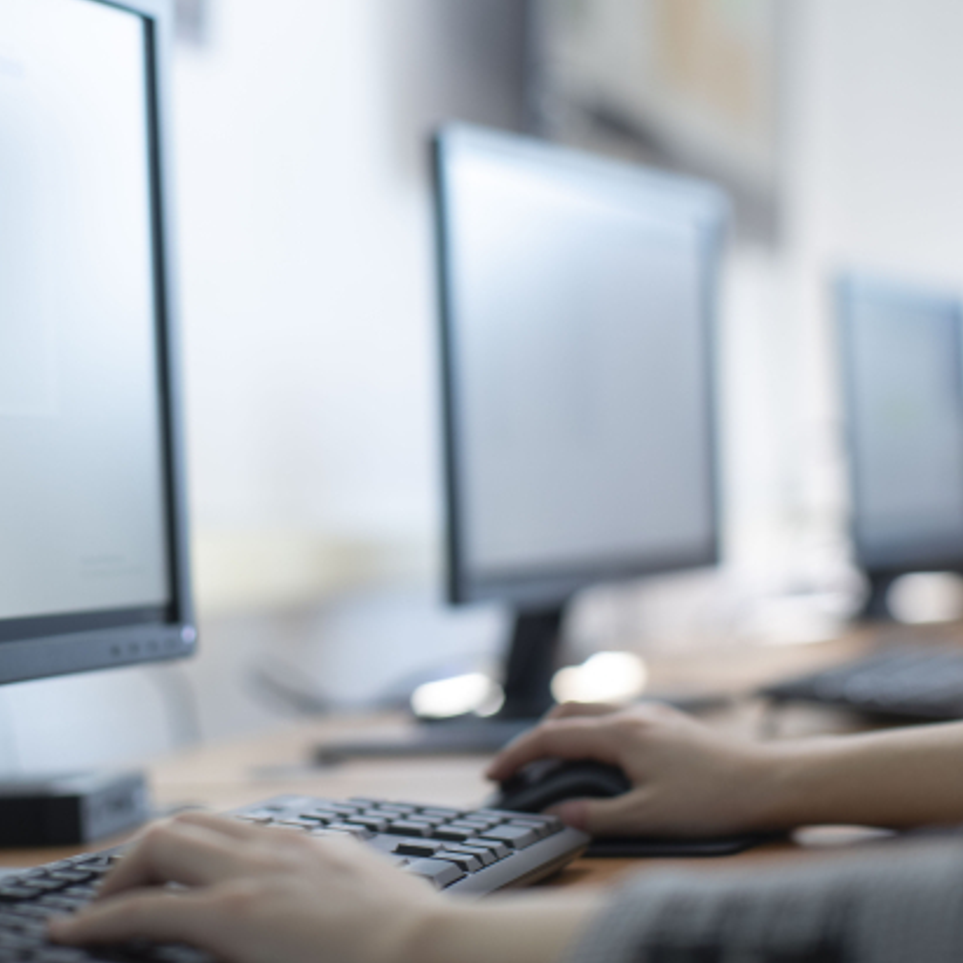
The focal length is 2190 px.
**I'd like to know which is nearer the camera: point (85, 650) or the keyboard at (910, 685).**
Should be point (85, 650).

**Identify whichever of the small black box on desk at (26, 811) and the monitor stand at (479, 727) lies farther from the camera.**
The monitor stand, it's more distant.

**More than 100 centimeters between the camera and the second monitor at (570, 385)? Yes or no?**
Yes.

